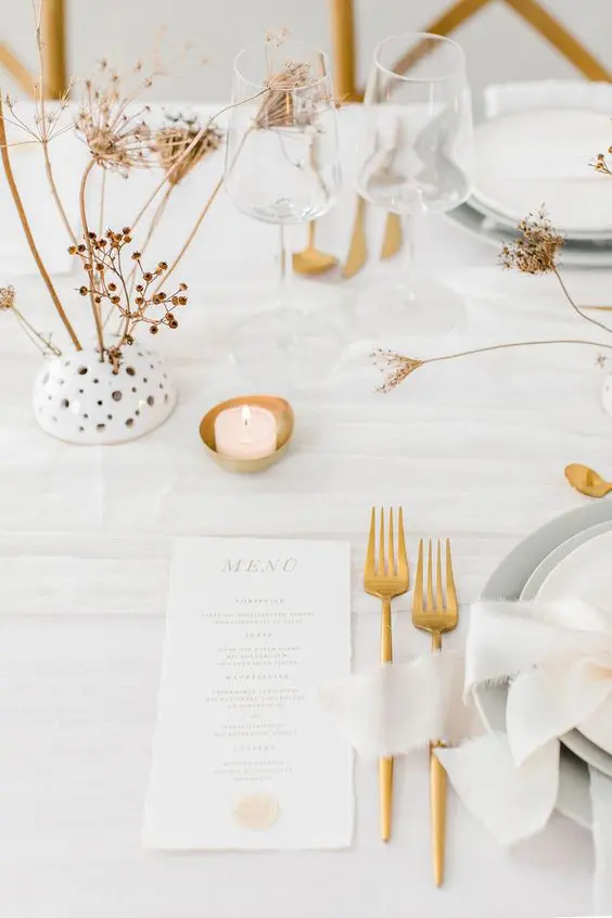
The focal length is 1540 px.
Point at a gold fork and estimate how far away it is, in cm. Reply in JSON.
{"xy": [435, 624], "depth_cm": 83.7}
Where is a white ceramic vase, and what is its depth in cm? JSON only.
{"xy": [102, 396], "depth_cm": 93.1}
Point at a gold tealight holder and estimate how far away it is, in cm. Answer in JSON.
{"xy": [250, 403], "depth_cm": 95.0}
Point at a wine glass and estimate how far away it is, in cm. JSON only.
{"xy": [283, 196], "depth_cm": 96.0}
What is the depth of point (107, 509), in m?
0.907
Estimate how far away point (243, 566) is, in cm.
87.3
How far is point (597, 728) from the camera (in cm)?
75.7
